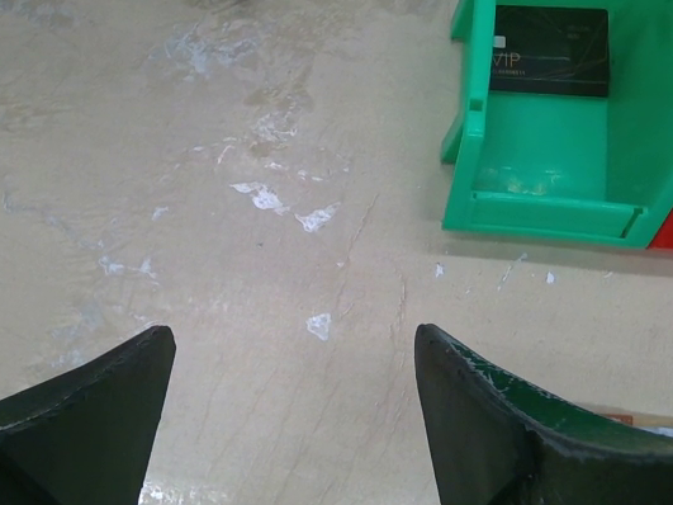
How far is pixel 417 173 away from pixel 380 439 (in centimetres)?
17.3

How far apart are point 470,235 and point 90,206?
25.9cm

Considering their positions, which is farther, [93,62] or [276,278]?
[93,62]

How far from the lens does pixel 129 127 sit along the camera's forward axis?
1.122 ft

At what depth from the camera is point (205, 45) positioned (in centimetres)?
35.1

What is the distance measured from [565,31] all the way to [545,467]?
1.150ft

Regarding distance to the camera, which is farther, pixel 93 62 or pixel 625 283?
pixel 93 62

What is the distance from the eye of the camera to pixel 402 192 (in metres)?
0.331

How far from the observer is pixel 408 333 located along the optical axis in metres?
0.317

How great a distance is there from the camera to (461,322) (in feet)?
1.040

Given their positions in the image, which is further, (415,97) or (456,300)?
(415,97)

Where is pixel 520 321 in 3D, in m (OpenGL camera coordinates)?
(0.117, -0.044, -0.316)

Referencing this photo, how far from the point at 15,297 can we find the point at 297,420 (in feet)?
0.683

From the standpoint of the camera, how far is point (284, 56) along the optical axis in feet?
1.142

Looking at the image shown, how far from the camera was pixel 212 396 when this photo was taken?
0.313 metres

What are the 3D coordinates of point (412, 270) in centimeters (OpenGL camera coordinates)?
(4.9, -1.2, -32.3)

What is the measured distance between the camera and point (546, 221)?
0.945ft

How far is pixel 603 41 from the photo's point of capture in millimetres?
338

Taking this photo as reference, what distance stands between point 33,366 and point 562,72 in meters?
0.405

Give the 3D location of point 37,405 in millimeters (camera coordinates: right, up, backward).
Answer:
(-51, -26, -82)

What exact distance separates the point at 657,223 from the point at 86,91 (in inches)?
14.95
